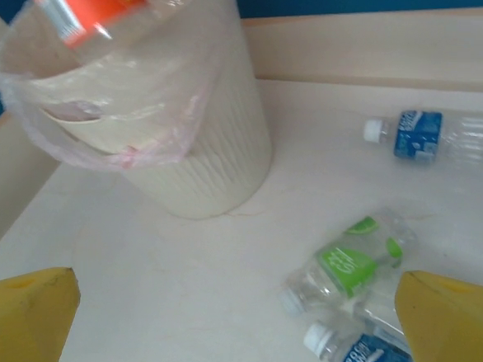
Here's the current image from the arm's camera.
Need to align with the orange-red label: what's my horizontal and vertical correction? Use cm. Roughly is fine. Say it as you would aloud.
Left eight centimetres and up eight centimetres
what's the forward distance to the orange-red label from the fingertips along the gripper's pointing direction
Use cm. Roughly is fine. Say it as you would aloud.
Twelve centimetres
